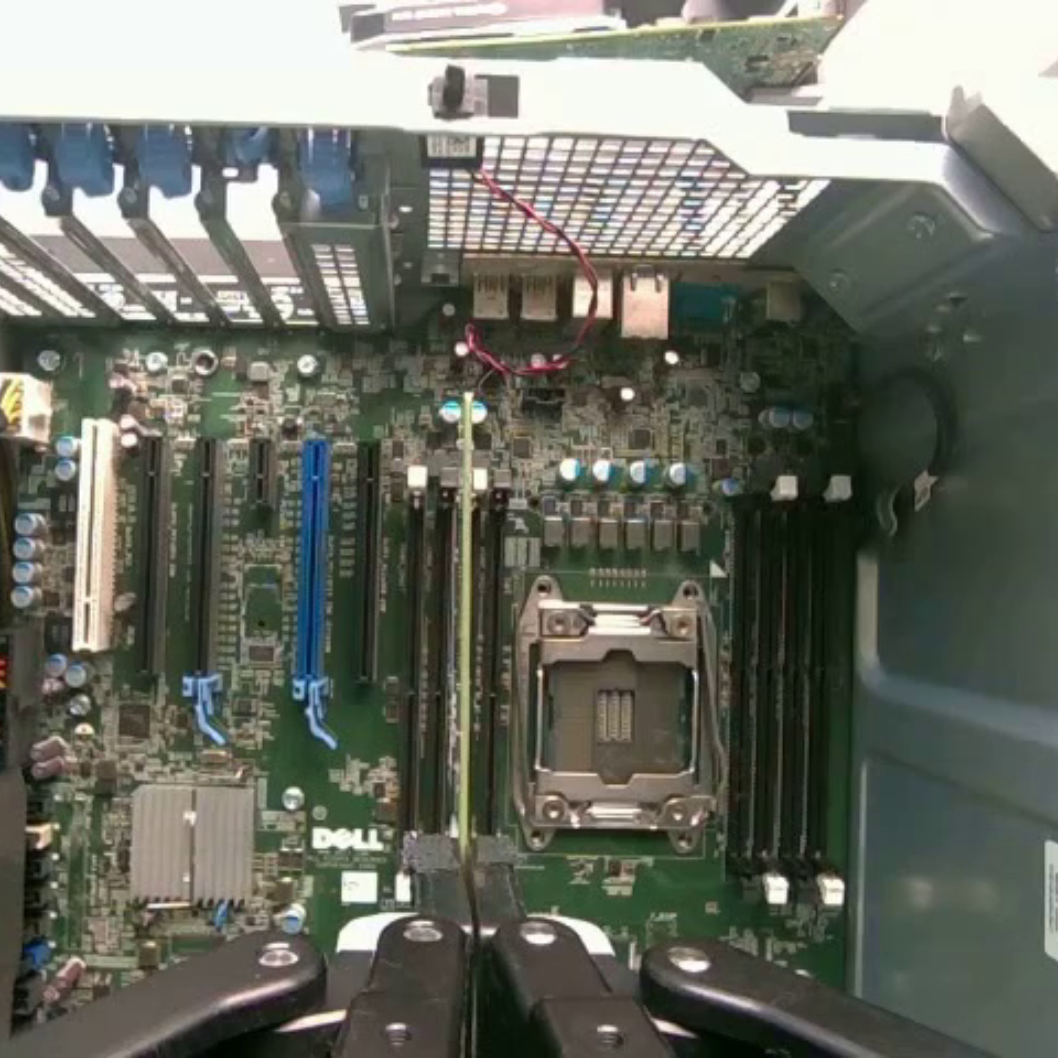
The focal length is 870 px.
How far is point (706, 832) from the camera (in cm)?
32.9
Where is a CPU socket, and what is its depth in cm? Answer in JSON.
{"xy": [613, 739], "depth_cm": 32.8}
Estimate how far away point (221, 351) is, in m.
0.336
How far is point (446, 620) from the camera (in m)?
0.328
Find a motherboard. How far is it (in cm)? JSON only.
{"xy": [369, 594], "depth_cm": 32.5}
